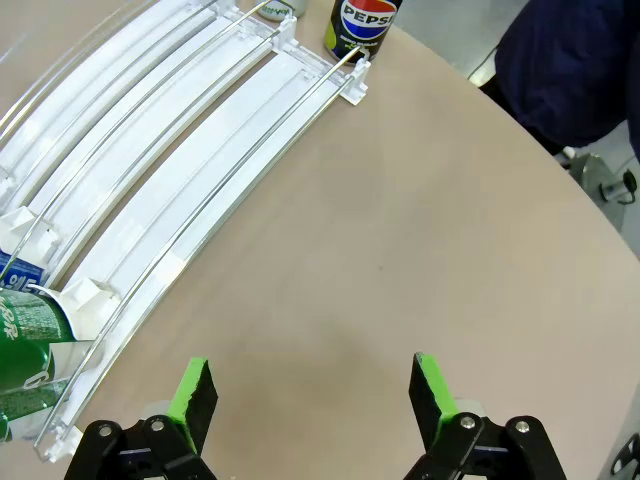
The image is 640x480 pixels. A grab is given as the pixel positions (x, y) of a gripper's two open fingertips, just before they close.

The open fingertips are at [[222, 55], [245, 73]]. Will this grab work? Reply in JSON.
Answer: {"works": false, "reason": "off_balance"}

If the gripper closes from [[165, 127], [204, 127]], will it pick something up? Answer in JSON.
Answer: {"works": true}

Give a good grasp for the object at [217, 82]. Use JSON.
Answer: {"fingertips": [[172, 111], [206, 132]]}

